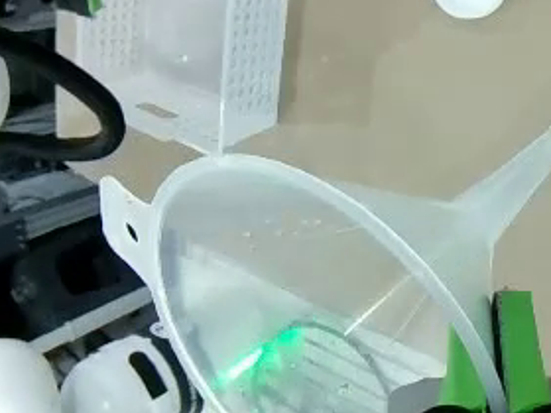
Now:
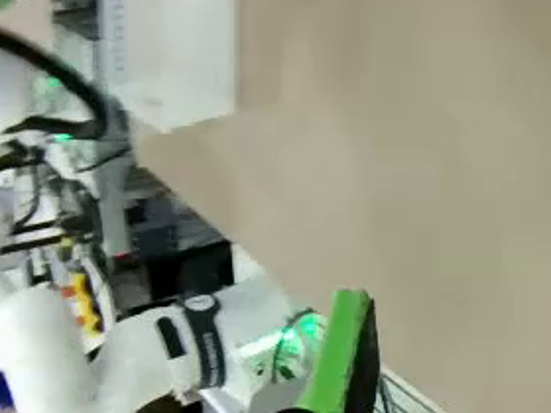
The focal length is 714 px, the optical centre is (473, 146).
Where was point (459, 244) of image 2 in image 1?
out of view
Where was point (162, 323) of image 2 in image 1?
[134, 359]
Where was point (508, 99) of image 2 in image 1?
out of view
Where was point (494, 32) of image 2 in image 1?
out of view
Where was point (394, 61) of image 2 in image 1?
out of view
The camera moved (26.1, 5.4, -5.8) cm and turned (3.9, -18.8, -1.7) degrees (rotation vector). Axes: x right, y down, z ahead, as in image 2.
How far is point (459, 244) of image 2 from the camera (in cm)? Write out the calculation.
Same point in image 1: out of view, so can't triangulate
Estimated depth ≈ 45.7 cm
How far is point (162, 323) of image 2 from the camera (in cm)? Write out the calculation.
Same point in image 1: (134, 359)
Lens distortion: too large to triangulate
Estimated depth ≈ 83.8 cm
